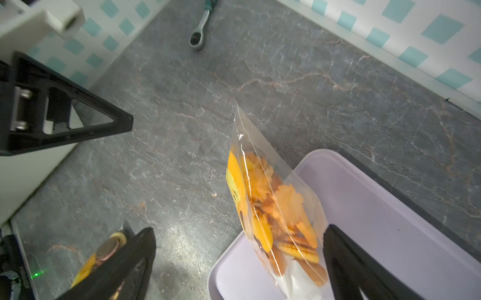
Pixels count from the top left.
Input: What is the forward (approach-axis) distance from the jaw tips to the lilac tray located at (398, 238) (mm)? Number only.
Output: 83
Input: What is the lateral distance, with direction, from the gripper tips to the lilac tray (mm)? Number only. Positive means left.
Output: -208
